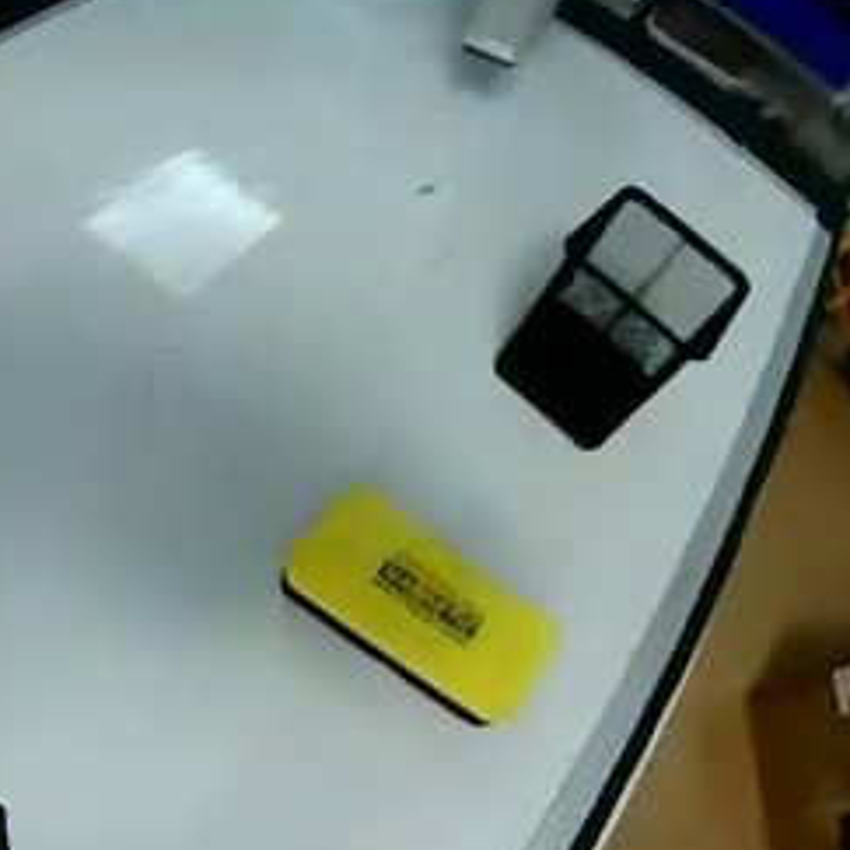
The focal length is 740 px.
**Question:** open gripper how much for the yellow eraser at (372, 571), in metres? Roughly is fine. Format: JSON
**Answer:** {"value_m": 0.05}

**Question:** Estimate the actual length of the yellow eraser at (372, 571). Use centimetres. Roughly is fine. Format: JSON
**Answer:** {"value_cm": 11}

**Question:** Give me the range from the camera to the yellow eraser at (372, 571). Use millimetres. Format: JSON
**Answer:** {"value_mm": 293}

